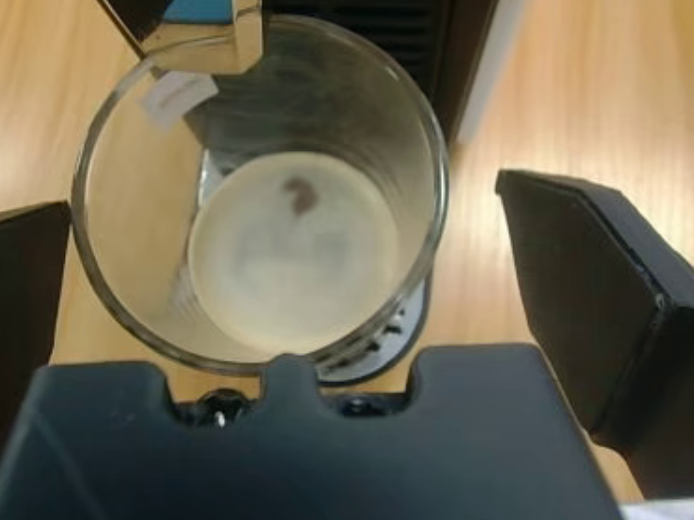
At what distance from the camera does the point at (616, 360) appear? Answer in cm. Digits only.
8.9

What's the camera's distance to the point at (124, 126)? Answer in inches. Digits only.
4.3

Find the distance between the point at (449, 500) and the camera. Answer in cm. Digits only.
4.8

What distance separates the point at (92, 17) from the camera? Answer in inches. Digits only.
9.5

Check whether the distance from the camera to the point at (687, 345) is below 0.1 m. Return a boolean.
True

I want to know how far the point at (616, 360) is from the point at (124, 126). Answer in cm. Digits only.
9.9

